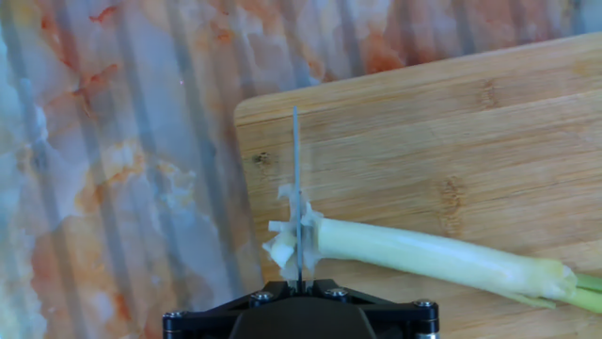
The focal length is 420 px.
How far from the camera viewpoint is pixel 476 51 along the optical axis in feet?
1.004

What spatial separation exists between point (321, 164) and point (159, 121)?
0.123 meters

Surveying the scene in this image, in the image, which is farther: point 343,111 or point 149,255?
point 149,255

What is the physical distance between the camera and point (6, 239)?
0.315 meters

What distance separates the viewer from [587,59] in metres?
0.288

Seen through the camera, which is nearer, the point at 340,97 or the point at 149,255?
the point at 340,97

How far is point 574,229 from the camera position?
29.2 cm

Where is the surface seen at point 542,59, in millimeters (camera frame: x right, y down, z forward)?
(161, -78, 289)

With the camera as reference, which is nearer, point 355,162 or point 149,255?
point 355,162

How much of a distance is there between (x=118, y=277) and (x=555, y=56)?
0.346 meters

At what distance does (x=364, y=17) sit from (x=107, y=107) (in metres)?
0.198

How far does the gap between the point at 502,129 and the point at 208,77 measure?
21.0 centimetres

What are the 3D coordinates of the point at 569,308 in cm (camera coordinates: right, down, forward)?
(18.4, 9.2, 29.5)

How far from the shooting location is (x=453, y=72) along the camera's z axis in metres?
0.291

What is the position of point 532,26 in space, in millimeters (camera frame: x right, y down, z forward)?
(163, -106, 304)

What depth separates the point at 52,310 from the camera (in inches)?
12.45

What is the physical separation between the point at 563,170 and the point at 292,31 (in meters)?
0.212

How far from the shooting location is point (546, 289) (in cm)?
27.7

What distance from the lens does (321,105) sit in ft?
0.961

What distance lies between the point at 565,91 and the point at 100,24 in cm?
33.1

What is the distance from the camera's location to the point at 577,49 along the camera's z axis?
288mm
